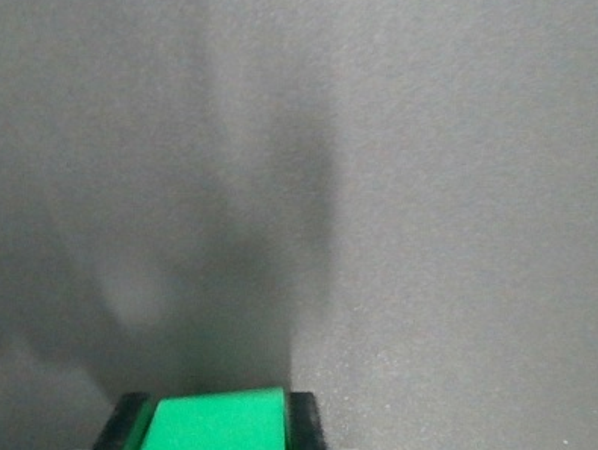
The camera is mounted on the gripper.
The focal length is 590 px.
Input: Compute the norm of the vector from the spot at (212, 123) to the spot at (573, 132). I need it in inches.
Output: Around 4.0 inches, point to point.
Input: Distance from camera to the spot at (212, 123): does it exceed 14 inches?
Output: No.
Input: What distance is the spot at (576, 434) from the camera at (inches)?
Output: About 7.5 inches from the camera.
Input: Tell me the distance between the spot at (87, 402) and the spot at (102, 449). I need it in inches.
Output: About 1.7 inches apart.
